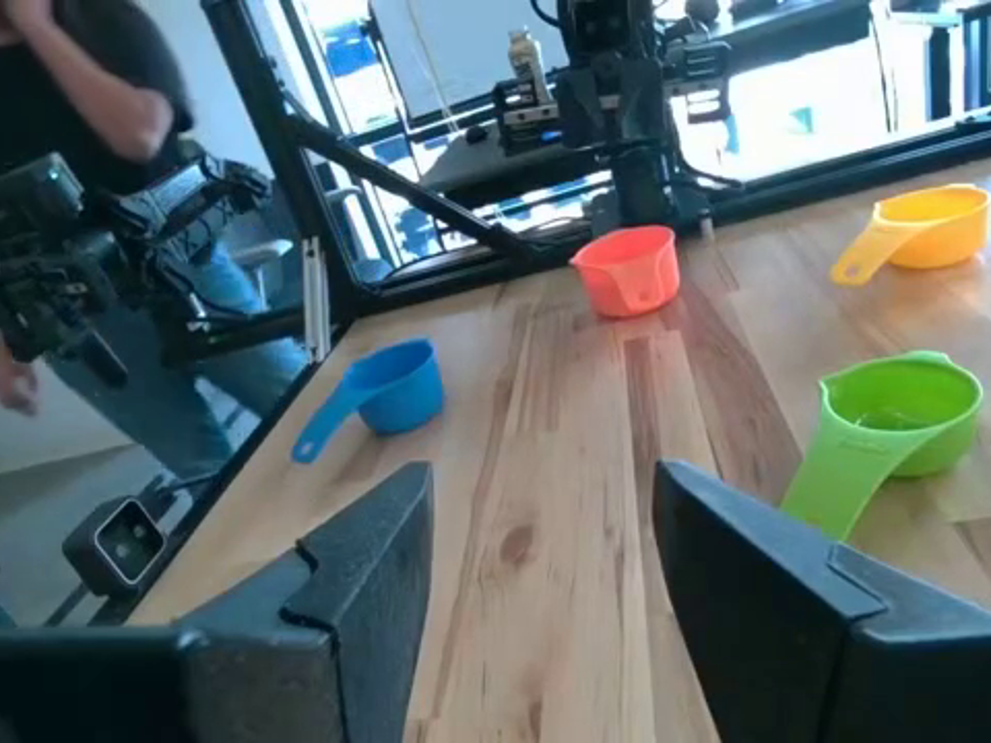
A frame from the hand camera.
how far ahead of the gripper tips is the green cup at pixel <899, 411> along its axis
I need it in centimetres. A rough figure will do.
22
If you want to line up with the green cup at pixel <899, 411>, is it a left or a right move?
right
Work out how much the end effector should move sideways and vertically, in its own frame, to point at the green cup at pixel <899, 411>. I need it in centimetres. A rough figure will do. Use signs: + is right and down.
20, 8
